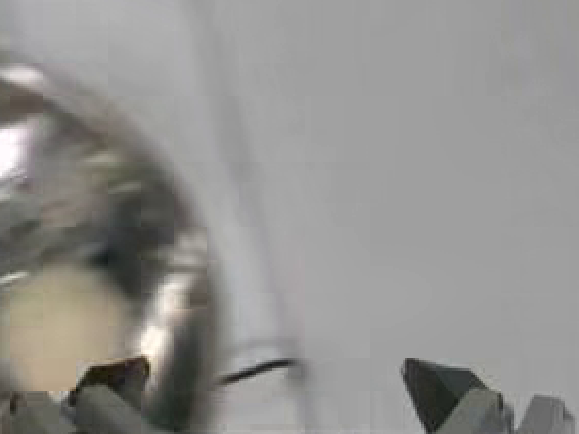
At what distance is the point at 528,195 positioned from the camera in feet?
1.45

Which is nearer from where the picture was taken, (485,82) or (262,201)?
(485,82)

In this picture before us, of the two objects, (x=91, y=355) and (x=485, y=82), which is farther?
(x=485, y=82)

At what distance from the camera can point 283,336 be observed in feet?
2.10

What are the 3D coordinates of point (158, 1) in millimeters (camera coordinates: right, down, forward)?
(-159, -261, 799)

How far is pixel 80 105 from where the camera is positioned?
382 millimetres

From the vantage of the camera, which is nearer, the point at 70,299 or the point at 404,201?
the point at 70,299

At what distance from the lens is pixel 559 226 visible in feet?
1.38

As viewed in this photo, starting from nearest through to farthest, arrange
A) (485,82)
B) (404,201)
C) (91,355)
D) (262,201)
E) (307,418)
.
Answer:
(91,355)
(485,82)
(404,201)
(307,418)
(262,201)

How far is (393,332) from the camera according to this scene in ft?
1.75

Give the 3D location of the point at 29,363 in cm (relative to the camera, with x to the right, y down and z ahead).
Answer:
(-13.2, 7.4, 33.2)

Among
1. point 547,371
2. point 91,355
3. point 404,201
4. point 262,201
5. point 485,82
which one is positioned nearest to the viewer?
point 91,355

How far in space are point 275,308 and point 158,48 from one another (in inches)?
12.96

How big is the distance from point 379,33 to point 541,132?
0.19m

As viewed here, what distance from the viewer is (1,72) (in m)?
0.38

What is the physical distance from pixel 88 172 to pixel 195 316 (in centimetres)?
11.3

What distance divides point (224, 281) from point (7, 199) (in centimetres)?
27.7

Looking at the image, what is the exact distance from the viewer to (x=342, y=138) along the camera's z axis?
23.76 inches

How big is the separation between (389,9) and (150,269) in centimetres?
32.6

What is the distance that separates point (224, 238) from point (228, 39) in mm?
264

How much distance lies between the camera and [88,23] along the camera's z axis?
724 mm

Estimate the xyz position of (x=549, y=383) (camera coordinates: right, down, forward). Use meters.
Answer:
(0.158, 0.102, 0.421)

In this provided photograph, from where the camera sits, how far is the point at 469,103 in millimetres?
487
